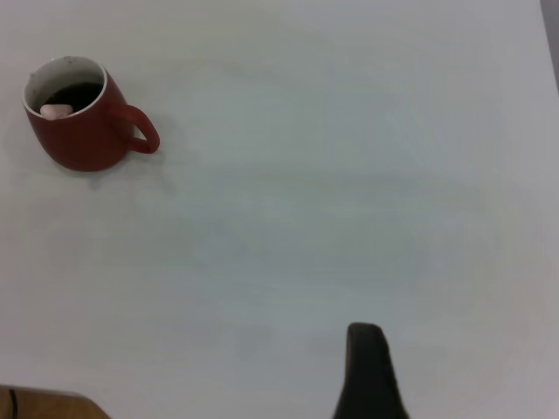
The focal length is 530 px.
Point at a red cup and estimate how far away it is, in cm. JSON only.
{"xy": [83, 144], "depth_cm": 52.6}
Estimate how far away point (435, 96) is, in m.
0.621
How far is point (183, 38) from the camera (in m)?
0.665
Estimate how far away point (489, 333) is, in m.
0.488
